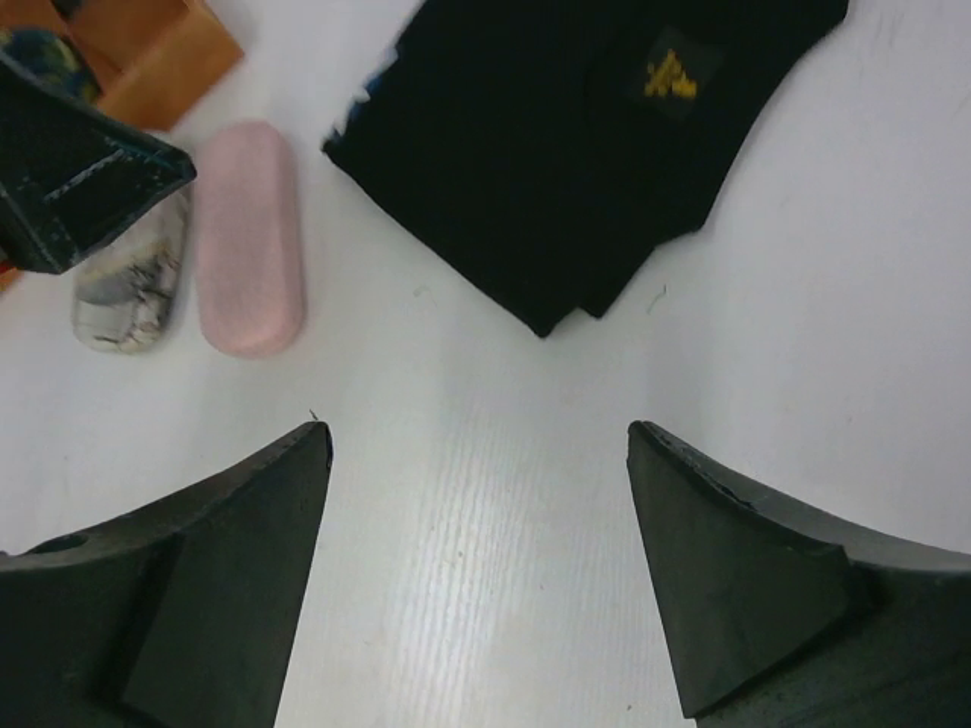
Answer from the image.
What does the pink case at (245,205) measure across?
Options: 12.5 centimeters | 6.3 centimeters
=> 6.3 centimeters
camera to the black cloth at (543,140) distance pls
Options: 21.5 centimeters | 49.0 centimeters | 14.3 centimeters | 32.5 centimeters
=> 32.5 centimeters
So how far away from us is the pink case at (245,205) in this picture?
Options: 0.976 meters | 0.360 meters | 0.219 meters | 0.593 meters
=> 0.360 meters
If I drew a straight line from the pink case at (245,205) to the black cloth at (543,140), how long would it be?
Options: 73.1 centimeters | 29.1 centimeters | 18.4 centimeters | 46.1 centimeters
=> 18.4 centimeters
